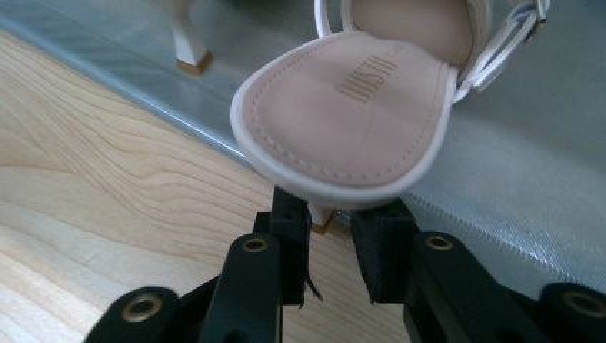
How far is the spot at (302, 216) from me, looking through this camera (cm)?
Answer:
7.9 centimetres.
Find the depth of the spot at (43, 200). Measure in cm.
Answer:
15.1 centimetres.
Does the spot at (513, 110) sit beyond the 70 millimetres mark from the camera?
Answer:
yes
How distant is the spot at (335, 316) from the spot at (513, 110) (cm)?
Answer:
My estimate is 14.3 centimetres.
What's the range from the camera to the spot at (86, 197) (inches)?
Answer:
Roughly 5.9 inches.
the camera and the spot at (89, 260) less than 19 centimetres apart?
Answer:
yes
